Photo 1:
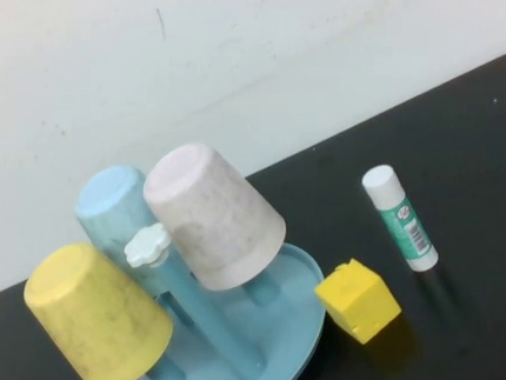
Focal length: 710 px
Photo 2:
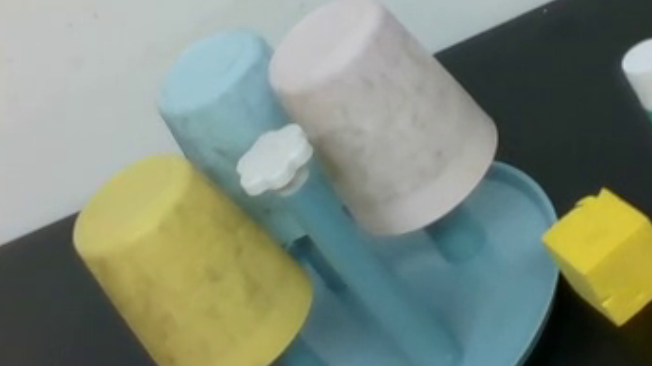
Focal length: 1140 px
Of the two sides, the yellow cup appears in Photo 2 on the left.
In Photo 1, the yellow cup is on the left.
